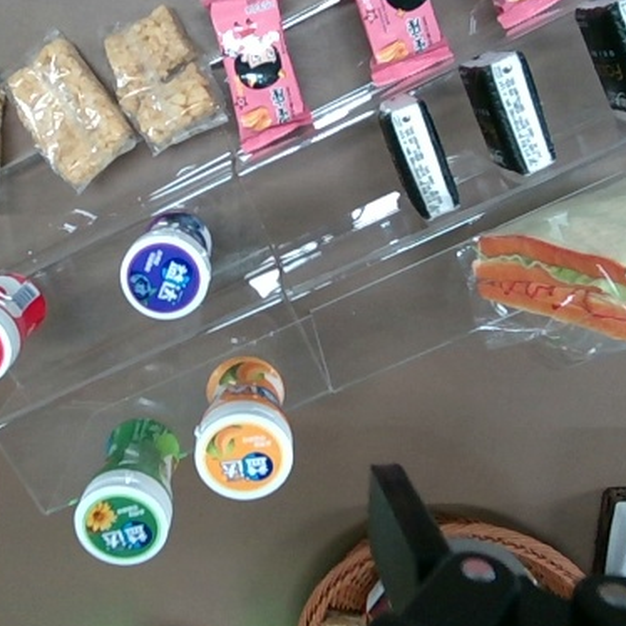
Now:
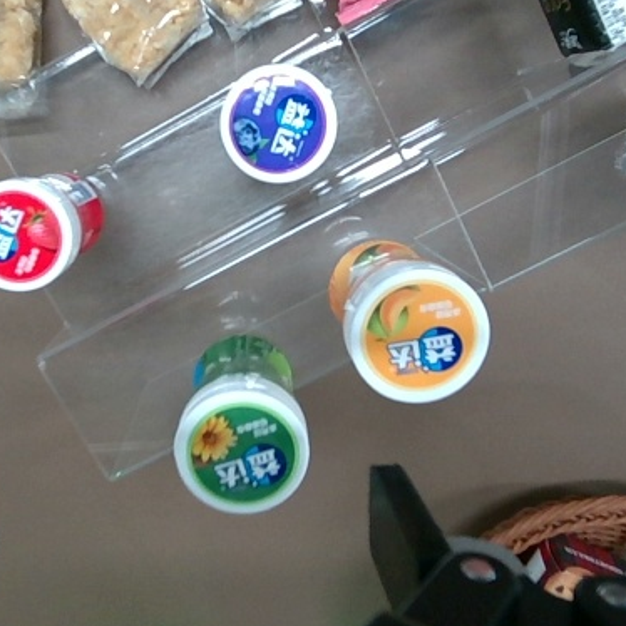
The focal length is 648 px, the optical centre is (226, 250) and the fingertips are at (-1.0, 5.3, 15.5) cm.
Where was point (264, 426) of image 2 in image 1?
[136, 510]
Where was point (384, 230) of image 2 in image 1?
[252, 345]
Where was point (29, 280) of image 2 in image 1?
out of view
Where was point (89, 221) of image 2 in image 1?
[30, 321]
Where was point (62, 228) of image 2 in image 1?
[4, 344]
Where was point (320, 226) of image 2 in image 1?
[203, 340]
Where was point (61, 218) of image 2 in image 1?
[2, 337]
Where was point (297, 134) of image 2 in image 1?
[177, 286]
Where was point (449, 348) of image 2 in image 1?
[263, 466]
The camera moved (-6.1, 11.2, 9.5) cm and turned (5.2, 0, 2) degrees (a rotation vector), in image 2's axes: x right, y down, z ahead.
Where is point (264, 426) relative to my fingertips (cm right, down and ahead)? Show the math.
Same point in image 1: (136, 510)
Lens distortion: small
Corrected for the turn = (136, 510) rotated by (-5.2, 0, -2) degrees = (143, 584)
Disparity in y = 584 - 426 = 158 px
Pixels from centre = 584 - 250 = 334 px
Depth = (focal length * move down - pixels from centre * move ahead) / disparity = (648 * 11.2 - 334 * 9.5) / 158 = (7257.6 - 3173) / 158 = 4084.6 / 158 = 25.9 cm
Right of the camera = (x - centre x) * depth / focal length = (264 - 226) * 25.9 / 648 = 1.5 cm
Down from the camera = (y - centre y) * depth / focal length = (426 - 250) * 25.9 / 648 = 7.0 cm
Offset = (right, down, depth) - fingertips = (1.5, 7.0, 25.9) - (-1.0, 5.3, 15.5) = (2.5, 1.7, 10.4) cm
Is that point where the fingertips would close? no
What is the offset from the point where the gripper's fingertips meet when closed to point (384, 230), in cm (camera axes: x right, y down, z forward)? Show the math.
Same point in image 1: (252, 345)
Lens distortion: small
Corrected for the turn = (252, 345) rotated by (-5.2, 0, -2) degrees = (257, 405)
Disparity in y = 405 - 230 = 175 px
Pixels from centre = 405 - 250 = 155 px
Depth = (focal length * move down - pixels from centre * move ahead) / disparity = (648 * 11.2 - 155 * 9.5) / 175 = (7257.6 - 1472.5) / 175 = 5785.1 / 175 = 33.1 cm
Right of the camera = (x - centre x) * depth / focal length = (384 - 226) * 33.1 / 648 = 8.1 cm
Down from the camera = (y - centre y) * depth / focal length = (230 - 250) * 33.1 / 648 = -1.0 cm
Offset = (right, down, depth) - fingertips = (8.1, -1.0, 33.1) - (-1.0, 5.3, 15.5) = (9.1, -6.3, 17.6) cm
Is that point where the fingertips would close? no
